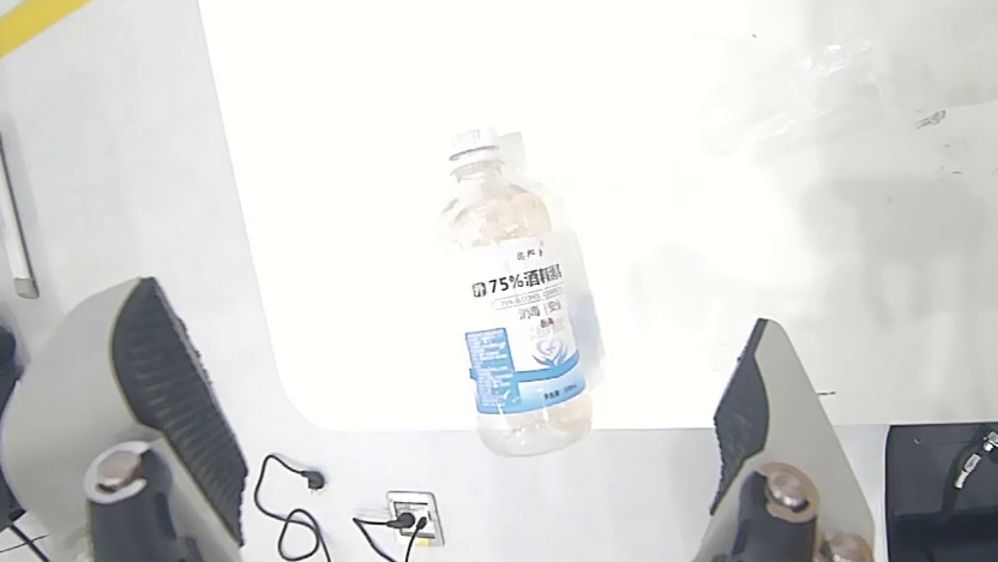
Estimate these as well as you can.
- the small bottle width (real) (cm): 5.7
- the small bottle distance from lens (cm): 30.8
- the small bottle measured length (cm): 17.8
